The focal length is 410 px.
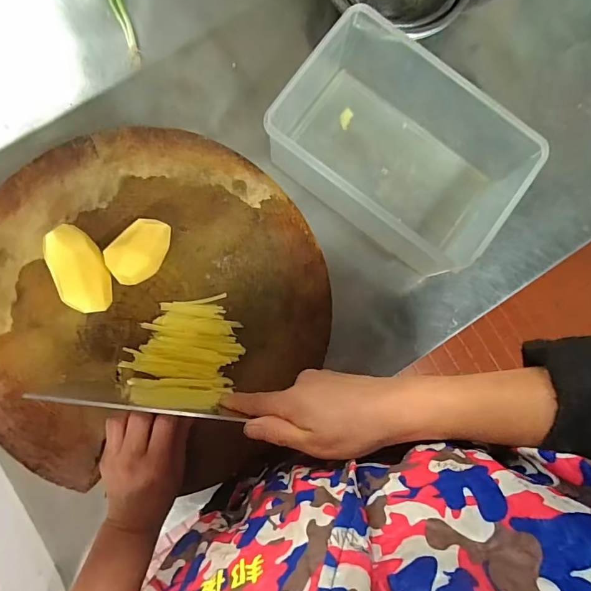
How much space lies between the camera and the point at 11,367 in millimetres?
418

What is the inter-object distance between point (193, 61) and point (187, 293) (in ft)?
1.175

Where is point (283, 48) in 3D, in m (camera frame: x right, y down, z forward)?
(-0.019, -0.344, 0.608)

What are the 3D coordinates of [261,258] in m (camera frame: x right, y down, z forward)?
(-0.039, -0.041, 0.466)

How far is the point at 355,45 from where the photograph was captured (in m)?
0.573

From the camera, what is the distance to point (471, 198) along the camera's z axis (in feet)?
1.986

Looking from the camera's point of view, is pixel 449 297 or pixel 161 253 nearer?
pixel 161 253

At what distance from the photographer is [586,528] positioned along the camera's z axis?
6.95 inches

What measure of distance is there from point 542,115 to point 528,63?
8.3cm

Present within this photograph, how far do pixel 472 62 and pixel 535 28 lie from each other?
0.379 feet

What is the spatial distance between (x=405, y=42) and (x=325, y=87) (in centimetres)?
11.6

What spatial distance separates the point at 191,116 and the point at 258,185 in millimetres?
202

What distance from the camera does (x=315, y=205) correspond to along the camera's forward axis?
0.580 m

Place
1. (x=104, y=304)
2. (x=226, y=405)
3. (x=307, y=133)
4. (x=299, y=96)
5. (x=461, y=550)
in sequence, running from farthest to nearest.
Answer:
(x=307, y=133)
(x=299, y=96)
(x=104, y=304)
(x=226, y=405)
(x=461, y=550)

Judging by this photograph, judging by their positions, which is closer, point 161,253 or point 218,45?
point 161,253

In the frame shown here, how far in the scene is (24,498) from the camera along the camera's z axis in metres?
0.486

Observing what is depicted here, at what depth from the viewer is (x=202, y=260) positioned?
18.17 inches

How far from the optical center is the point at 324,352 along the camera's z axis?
0.453 metres

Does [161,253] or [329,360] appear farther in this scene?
[329,360]

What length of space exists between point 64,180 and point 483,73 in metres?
0.599

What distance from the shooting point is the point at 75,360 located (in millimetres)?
429

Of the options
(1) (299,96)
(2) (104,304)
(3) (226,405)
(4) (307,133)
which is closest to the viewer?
(3) (226,405)

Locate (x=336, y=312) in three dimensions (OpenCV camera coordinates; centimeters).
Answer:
(5.6, 2.6, 57.6)
